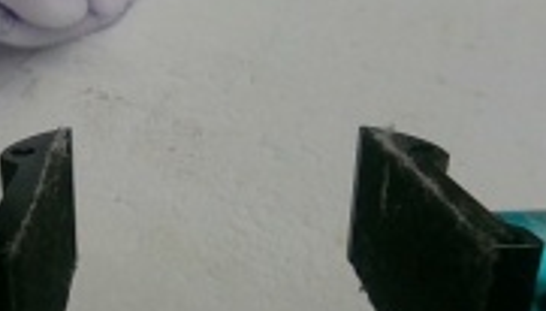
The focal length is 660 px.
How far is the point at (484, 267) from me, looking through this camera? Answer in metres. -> Roughly 0.074 meters
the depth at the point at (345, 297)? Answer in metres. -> Roughly 0.170 meters
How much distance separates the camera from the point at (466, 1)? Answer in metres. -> Roughly 0.256 meters
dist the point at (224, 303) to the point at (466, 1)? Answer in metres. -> Roughly 0.153 meters
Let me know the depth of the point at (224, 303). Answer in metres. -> Roughly 0.165 meters
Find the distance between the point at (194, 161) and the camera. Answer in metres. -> Roughly 0.195 meters
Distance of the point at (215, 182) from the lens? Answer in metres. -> Roughly 0.190 meters
